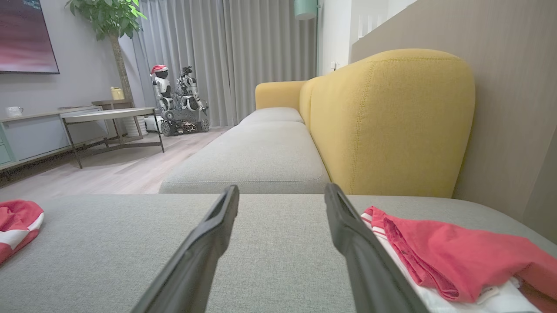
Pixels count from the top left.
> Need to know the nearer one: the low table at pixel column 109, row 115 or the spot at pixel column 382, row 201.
Of the low table at pixel column 109, row 115 and the spot at pixel column 382, row 201, the one in front from the camera's view is the spot at pixel column 382, row 201.
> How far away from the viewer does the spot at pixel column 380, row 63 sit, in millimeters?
Relative to the camera, the spot at pixel column 380, row 63 sits at a depth of 498 mm.
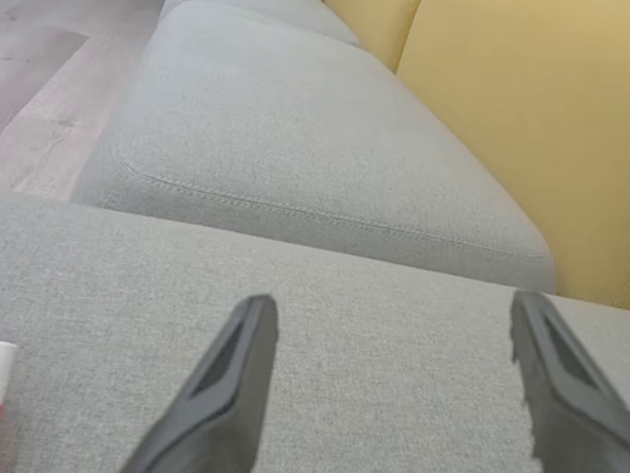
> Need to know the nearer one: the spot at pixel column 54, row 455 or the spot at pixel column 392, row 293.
Of the spot at pixel column 54, row 455 and the spot at pixel column 392, row 293, the one in front from the camera's view is the spot at pixel column 54, row 455.
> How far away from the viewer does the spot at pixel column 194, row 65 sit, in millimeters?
Relative to the camera, the spot at pixel column 194, row 65 sits at a depth of 900 mm.
